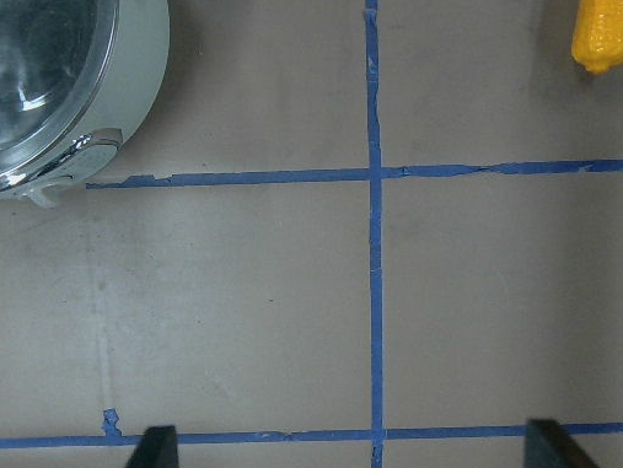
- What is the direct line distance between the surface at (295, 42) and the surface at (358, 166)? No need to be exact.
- My estimate is 12 cm.
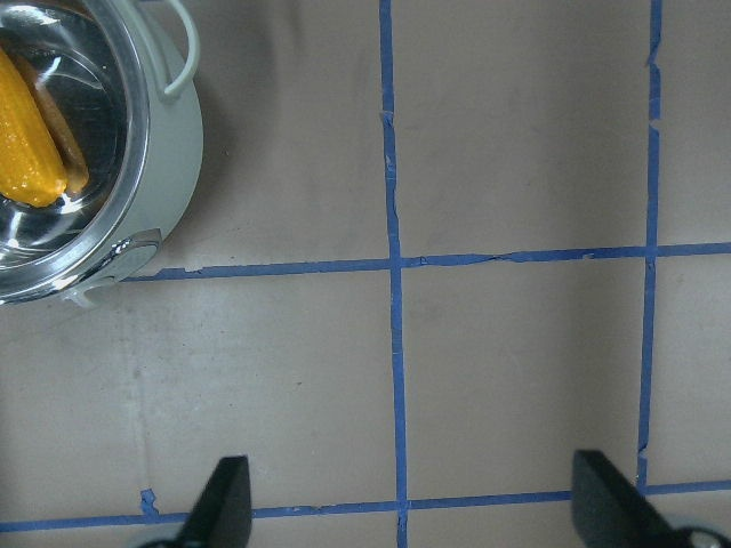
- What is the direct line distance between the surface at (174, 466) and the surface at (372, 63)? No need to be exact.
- My estimate is 42 cm.
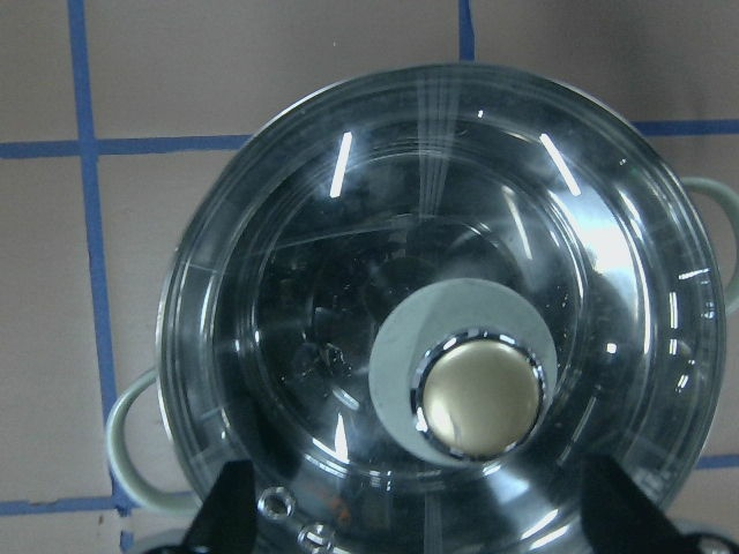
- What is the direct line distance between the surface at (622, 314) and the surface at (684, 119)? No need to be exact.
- My estimate is 18 cm.
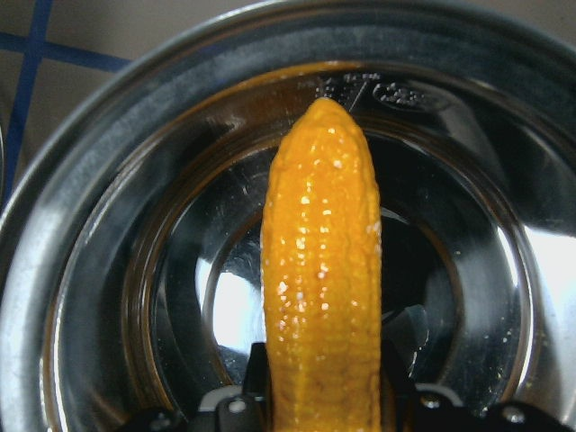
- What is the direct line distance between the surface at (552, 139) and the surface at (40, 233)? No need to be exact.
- My estimate is 18 cm.
